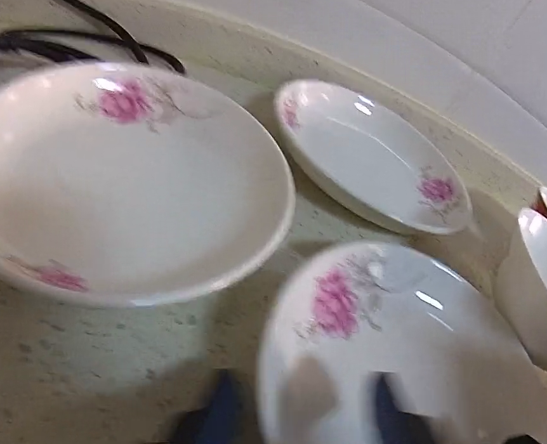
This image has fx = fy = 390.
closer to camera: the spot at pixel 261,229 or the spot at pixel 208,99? The spot at pixel 261,229
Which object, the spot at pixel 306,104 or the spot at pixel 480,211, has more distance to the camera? The spot at pixel 480,211
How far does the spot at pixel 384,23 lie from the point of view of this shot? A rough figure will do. 0.26 m
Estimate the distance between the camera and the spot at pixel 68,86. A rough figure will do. 0.17 m
